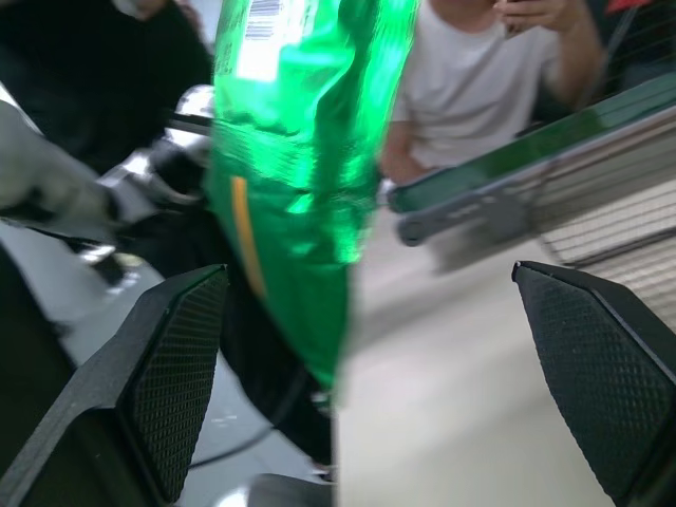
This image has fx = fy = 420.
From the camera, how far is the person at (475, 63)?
About 842 millimetres.
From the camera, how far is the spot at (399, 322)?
Approximately 426 millimetres.
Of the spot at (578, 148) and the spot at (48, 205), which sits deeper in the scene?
My answer is the spot at (578, 148).
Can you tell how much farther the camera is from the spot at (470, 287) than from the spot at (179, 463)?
348 millimetres behind.
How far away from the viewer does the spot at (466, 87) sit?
Looks like 862 millimetres.
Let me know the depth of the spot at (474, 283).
The depth is 422 millimetres.
